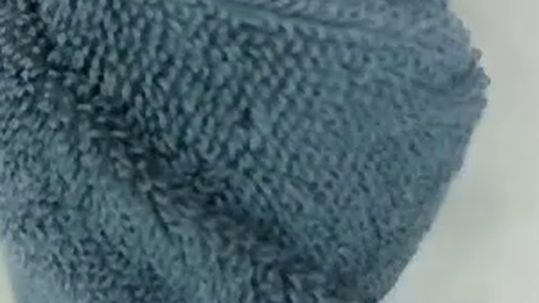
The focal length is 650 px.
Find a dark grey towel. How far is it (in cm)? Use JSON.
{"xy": [221, 167], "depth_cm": 8.3}
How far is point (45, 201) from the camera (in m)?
0.09
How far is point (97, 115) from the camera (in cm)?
8.2
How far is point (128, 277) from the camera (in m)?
0.09
